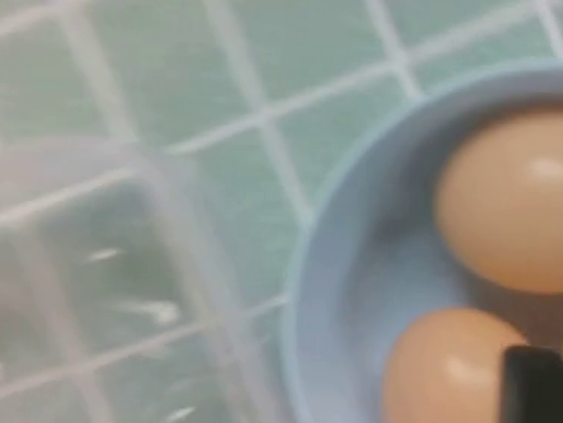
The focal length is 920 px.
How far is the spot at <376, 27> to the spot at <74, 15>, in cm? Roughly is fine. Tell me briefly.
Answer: Around 9 cm, point to point.
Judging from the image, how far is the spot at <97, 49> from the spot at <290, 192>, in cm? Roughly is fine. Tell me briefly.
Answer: Around 7 cm, point to point.
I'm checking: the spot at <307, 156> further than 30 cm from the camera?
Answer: no
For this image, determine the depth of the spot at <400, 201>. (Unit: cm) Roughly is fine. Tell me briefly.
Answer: That's 24 cm.
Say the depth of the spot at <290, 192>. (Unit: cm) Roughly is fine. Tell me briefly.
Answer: I'd estimate 26 cm.
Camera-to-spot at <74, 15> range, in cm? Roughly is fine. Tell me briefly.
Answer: The depth is 27 cm.
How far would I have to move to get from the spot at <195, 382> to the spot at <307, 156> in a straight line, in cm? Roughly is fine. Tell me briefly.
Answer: My estimate is 7 cm.
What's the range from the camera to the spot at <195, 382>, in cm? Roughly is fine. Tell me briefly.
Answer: It's roughly 26 cm from the lens.
